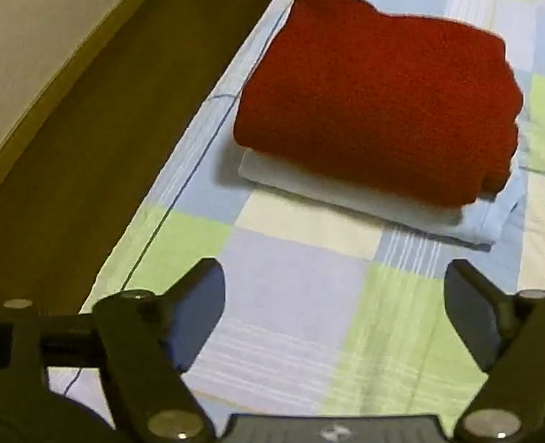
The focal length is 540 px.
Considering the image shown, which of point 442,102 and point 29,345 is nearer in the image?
point 29,345

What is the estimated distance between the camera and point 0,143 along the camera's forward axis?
1.39 metres

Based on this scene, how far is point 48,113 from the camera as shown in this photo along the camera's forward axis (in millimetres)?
1528

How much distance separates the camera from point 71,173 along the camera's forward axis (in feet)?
4.62

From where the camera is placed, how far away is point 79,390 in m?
0.48

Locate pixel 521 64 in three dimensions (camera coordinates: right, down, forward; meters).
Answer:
(0.339, -0.209, 0.660)

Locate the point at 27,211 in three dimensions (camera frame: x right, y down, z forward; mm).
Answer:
(-667, -9, 1361)

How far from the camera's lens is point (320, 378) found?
46.6 centimetres

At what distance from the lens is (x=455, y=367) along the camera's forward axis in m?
0.46

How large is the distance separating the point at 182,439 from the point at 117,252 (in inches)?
21.02

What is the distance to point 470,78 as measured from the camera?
0.54 m

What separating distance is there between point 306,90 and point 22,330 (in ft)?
1.58

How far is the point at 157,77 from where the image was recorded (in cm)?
156.0

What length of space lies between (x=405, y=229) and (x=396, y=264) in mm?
41

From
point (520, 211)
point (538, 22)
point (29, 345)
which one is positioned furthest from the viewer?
point (538, 22)

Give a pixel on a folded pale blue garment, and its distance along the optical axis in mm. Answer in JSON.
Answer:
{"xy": [462, 218], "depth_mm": 522}

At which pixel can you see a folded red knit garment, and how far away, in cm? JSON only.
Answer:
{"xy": [379, 97], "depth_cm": 52.4}

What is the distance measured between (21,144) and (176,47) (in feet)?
1.88

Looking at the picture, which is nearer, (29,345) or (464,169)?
(29,345)
